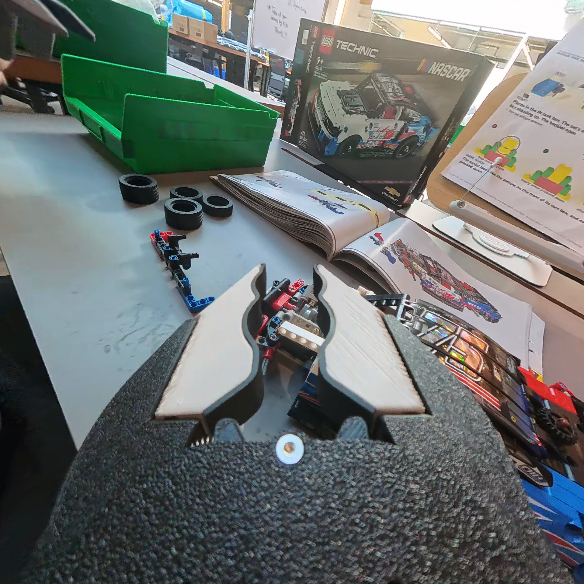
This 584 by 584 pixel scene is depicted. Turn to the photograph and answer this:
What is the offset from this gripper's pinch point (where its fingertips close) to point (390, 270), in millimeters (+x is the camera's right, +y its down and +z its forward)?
(120, -12, 145)

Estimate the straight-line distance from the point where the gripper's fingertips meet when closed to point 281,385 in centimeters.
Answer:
9.4

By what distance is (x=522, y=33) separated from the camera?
14.947 ft

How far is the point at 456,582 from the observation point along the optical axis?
36 millimetres

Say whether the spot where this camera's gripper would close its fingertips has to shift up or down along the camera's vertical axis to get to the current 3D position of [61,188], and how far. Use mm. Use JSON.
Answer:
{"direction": "up", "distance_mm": 114}

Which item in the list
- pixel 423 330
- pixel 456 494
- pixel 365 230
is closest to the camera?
pixel 456 494

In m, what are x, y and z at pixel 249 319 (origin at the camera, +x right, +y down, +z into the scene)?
(-0.017, 0.011, 0.096)

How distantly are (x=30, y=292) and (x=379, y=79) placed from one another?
0.682 meters

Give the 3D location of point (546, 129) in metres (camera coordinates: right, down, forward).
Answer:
(0.401, -0.257, 0.387)

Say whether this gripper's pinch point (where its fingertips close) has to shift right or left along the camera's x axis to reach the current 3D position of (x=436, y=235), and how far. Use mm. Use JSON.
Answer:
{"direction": "right", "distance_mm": 298}

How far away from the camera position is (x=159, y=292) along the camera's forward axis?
0.225 meters

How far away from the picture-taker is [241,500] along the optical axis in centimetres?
4.4

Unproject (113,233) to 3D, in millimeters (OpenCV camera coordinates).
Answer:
(-195, -64, 267)

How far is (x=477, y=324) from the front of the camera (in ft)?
1.010

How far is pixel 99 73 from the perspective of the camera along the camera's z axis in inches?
15.93

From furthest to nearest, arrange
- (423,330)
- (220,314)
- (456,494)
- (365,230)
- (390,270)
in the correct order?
(365,230)
(390,270)
(423,330)
(220,314)
(456,494)

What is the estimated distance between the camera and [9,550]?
0.157m

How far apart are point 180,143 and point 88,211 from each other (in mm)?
180

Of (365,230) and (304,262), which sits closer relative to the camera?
(304,262)

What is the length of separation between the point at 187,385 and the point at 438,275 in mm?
378

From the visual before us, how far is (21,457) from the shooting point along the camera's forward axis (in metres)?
0.184

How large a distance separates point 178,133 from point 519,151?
0.544 m

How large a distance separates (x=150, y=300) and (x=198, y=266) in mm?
63

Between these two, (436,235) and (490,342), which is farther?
(436,235)

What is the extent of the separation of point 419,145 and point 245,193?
0.385m

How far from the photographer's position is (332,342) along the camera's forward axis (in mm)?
83
